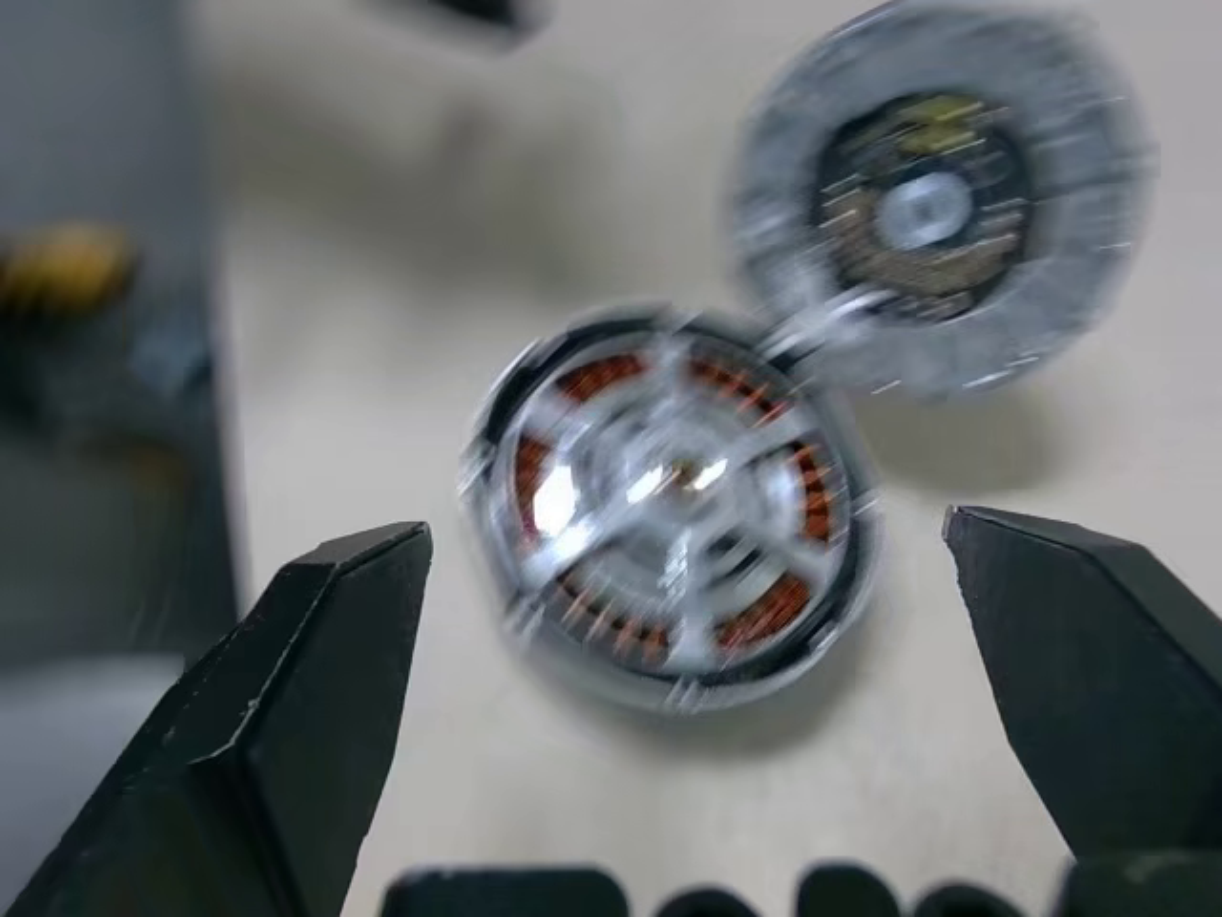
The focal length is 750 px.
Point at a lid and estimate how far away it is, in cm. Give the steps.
Position in the image: (934, 201)
Edges: (739, 172), (1135, 224)
Span in pixels = sqrt((1135 - 739)**2 + (224 - 172)**2) = 399 px
True span ~ 8.6 cm
Distance = focal length * true span / span in pixels = 750 * 8.6 / 399 = 16.2 cm
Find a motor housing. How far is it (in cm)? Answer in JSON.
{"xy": [552, 572], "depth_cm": 16.3}
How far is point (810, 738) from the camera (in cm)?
17.6
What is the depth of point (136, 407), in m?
0.863
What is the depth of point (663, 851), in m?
0.161
